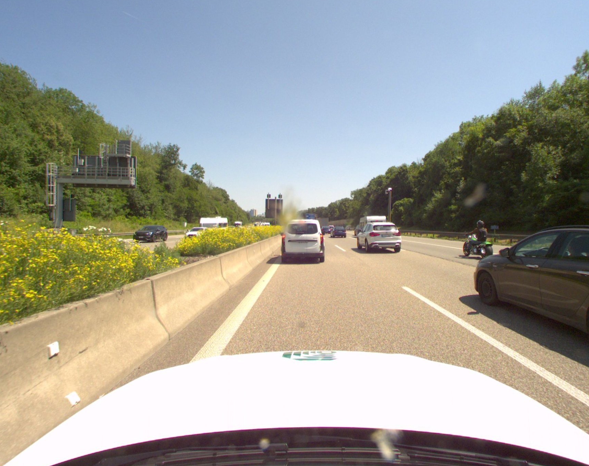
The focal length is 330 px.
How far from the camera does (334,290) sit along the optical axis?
25.4ft

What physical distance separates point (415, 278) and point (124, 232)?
46.4 metres

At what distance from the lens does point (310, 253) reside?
12966 millimetres

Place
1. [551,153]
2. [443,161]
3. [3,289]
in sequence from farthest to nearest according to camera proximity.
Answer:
[443,161]
[551,153]
[3,289]

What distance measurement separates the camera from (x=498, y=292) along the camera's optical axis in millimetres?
5961

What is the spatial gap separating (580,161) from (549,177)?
17.3 feet

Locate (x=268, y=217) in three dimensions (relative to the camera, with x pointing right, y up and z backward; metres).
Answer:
(-2.65, 1.68, -35.05)

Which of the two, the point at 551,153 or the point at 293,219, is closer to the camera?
the point at 293,219

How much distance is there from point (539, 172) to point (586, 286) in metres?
33.2

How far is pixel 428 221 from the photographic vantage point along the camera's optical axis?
56.2 m

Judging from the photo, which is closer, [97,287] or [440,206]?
[97,287]

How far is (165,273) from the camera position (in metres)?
5.86

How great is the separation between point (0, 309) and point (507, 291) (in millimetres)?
6535

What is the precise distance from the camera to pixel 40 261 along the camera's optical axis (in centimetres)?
316

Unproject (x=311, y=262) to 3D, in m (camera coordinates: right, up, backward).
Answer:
(0.70, -1.20, -13.70)

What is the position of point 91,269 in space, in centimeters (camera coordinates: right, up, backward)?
(-214, -38, -360)

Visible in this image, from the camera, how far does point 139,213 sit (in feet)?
217

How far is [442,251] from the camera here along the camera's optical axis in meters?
18.0

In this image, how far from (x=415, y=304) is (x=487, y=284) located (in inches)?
55.1

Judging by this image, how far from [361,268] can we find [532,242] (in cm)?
675

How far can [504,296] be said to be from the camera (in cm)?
569

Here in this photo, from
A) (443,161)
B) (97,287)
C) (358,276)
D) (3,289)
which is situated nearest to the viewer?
(3,289)

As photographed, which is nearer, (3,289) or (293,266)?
(3,289)
